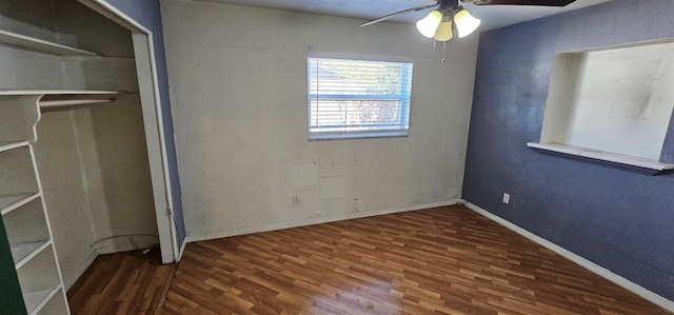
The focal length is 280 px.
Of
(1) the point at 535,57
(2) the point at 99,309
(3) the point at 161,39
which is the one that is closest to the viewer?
(2) the point at 99,309

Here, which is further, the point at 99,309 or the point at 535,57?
the point at 535,57

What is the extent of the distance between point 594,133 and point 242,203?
3.45 meters

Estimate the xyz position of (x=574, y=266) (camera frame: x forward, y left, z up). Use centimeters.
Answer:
(250, -212, -97)

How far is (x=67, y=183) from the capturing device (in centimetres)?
215

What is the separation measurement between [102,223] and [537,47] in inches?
173

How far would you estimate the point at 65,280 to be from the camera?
2.05 meters

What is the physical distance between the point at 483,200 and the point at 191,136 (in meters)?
3.44

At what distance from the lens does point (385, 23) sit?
302 cm

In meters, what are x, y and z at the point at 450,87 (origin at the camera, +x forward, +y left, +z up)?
(3.45, -1.39, 0.86)

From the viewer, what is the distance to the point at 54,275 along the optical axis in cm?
144

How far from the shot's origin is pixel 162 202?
2324 millimetres

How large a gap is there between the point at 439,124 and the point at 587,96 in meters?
1.40

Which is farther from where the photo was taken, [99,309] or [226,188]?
[226,188]

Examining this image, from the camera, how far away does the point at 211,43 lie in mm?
2500

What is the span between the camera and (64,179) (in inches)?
83.4

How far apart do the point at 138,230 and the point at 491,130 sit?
3.89m

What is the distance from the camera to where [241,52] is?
259cm

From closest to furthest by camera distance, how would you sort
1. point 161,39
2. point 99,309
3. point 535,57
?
point 99,309 < point 161,39 < point 535,57

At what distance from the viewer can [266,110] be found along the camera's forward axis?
278 centimetres

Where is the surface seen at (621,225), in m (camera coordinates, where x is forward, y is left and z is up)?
(2.25, -2.29, -0.55)

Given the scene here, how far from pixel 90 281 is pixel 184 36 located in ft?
6.92

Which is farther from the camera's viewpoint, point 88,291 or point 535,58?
point 535,58
